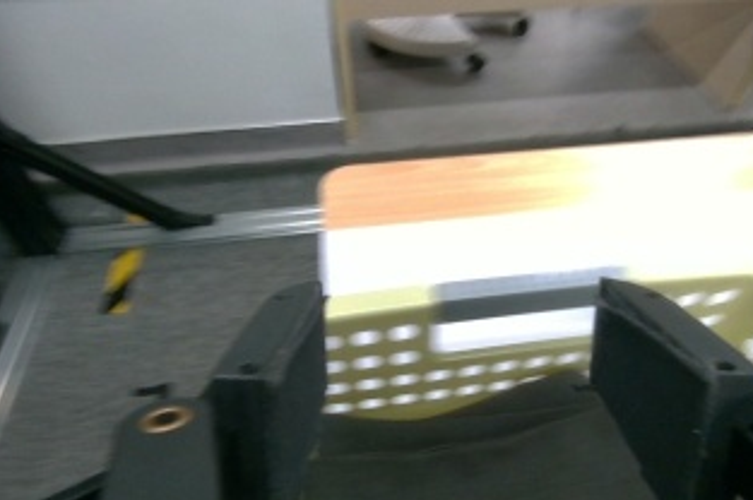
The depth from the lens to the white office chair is 1.654 metres.
